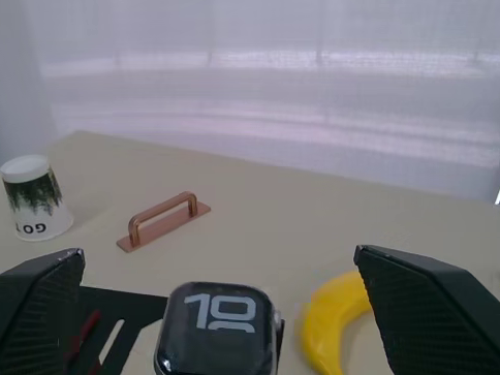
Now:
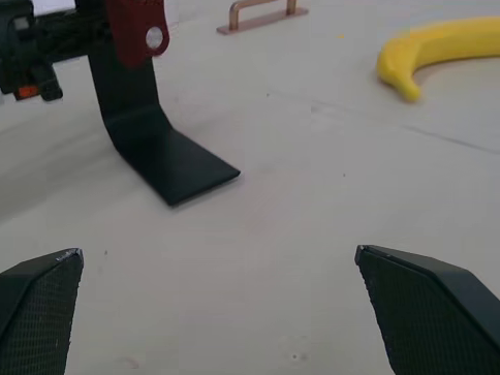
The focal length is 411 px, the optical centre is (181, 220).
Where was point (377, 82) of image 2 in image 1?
[303, 360]
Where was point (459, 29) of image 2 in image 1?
hidden
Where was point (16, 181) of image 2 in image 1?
out of view
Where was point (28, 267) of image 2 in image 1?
on the gripper
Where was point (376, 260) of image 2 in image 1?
on the gripper
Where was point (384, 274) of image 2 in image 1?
on the gripper
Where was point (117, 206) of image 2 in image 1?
out of view
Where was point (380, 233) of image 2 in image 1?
out of view
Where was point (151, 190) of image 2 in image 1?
out of view
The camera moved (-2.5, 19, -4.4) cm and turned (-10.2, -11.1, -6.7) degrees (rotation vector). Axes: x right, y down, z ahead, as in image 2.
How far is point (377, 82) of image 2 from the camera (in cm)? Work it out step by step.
Same point in image 1: (303, 360)
Lens distortion: small
With the camera's turn undone = (303, 360) rotated by (10.2, 11.1, 6.7) degrees = (374, 308)
Parallax in y = 308 − 82 = 226 px
Pixels from centre = 308 − 220 = 88 px
Depth = (focal length × move down − pixels from centre × move ahead) ÷ parallax = (411 × 19 − 88 × (-4.4)) ÷ 226 = (7809 − (-387.2)) ÷ 226 = 8196.2 ÷ 226 = 36.3 cm
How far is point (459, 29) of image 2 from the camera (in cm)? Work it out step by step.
Same point in image 1: hidden, so can't triangulate
Depth ≈ 36.0 cm
